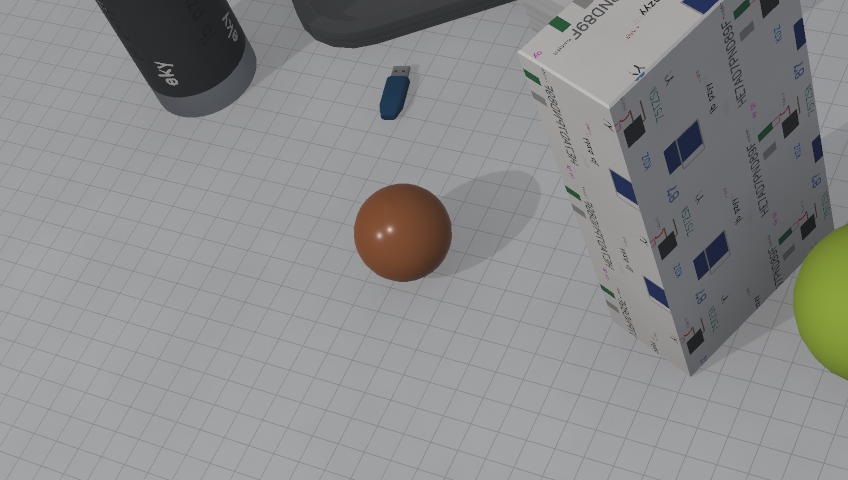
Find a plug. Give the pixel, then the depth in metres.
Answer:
(395, 93), 0.753 metres

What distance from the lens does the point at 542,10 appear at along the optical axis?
735mm

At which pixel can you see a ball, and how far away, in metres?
(402, 232), 0.668 metres

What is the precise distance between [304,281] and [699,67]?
0.782 ft

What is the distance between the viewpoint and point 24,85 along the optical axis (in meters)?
0.831

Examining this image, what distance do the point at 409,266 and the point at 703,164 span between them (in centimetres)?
15.2

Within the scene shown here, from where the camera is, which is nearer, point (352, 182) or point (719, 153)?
point (719, 153)

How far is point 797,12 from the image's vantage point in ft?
1.819

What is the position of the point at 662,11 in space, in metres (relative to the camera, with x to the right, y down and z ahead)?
(0.074, -0.071, 0.525)

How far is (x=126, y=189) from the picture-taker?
2.533 feet

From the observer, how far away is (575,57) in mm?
524

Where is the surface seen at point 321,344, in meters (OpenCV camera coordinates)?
(-0.042, 0.043, 0.692)

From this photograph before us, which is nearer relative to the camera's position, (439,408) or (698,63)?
(698,63)

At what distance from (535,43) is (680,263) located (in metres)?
0.103

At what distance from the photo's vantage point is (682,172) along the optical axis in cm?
55.7

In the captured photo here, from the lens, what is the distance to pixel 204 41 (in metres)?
0.753

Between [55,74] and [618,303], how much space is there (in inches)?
13.15

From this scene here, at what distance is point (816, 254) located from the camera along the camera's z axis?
595 mm

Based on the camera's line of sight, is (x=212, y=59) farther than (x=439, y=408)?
Yes
